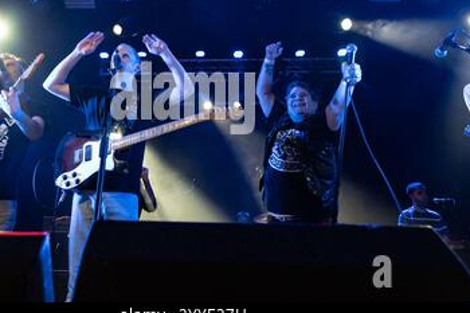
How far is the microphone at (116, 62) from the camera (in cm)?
313.3
